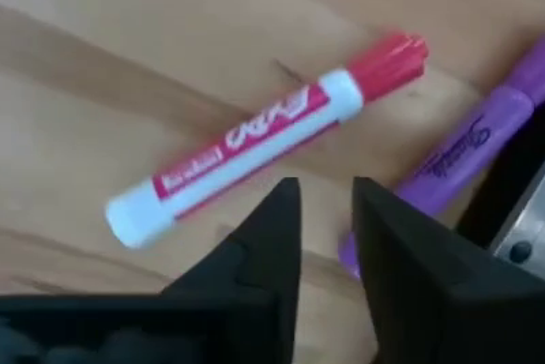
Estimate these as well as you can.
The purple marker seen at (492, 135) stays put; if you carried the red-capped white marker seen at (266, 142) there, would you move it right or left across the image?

right

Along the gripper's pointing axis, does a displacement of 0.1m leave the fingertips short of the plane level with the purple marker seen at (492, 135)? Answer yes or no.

no

